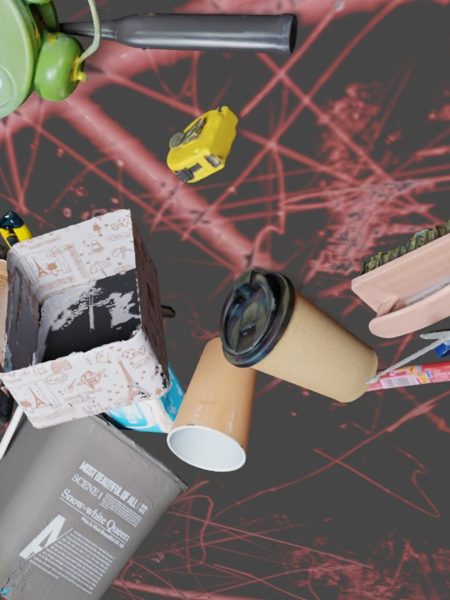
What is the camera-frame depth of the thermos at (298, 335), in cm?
70.6
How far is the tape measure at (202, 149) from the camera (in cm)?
58.4
